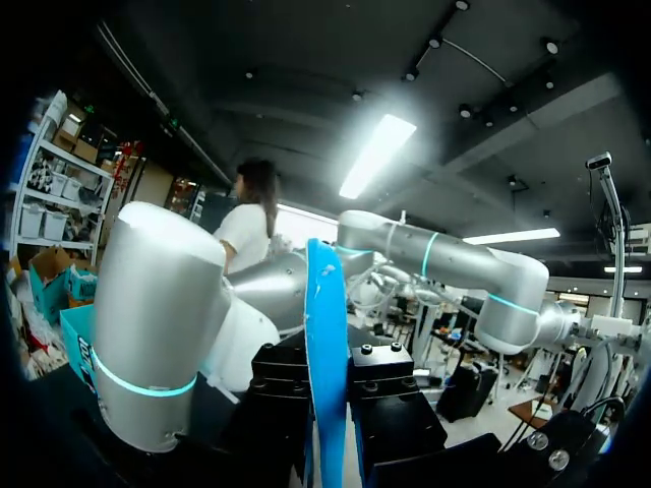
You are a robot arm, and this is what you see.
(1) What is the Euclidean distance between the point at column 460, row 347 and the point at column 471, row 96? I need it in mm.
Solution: Straight line: 2408 mm.
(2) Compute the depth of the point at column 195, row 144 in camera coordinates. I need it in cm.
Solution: 271.6 cm, roughly.
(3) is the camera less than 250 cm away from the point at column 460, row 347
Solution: Yes.
